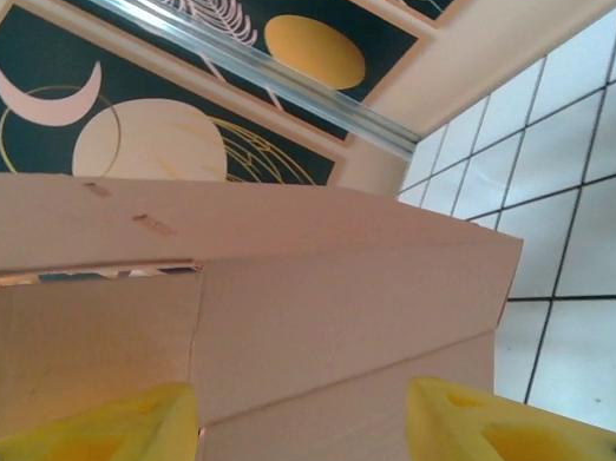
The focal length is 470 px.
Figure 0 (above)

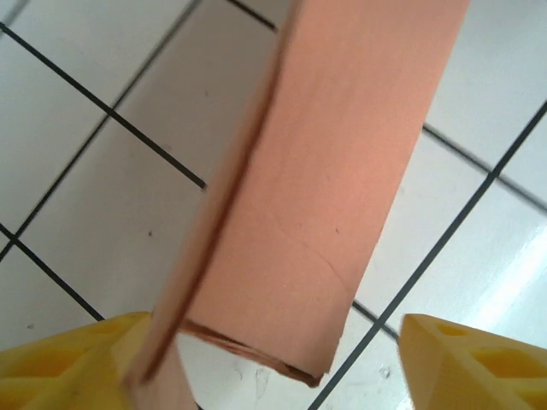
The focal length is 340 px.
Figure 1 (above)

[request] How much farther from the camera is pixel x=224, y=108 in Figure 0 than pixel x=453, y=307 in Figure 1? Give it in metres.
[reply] 0.646 m
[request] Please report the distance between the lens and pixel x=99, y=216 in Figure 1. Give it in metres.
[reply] 0.204 m
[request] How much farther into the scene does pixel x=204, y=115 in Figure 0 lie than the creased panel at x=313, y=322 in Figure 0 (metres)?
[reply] 0.688 m
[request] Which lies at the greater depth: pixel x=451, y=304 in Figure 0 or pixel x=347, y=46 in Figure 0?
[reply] pixel x=347, y=46 in Figure 0
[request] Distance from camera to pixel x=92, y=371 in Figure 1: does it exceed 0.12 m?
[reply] no
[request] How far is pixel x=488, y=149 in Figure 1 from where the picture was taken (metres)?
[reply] 0.179 m
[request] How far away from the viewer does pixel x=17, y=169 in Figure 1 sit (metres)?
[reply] 0.213 m
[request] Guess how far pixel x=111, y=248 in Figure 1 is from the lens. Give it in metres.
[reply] 0.201 m
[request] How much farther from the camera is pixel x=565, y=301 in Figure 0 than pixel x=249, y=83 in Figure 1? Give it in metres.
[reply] 0.153 m
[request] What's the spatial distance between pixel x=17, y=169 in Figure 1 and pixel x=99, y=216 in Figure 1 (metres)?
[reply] 0.066 m
